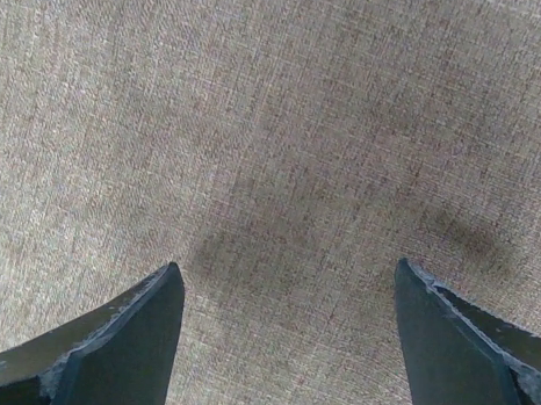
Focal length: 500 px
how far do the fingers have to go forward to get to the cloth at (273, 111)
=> 4.0 centimetres
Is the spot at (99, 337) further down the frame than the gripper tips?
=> yes
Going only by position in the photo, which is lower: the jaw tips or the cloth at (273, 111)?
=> the jaw tips
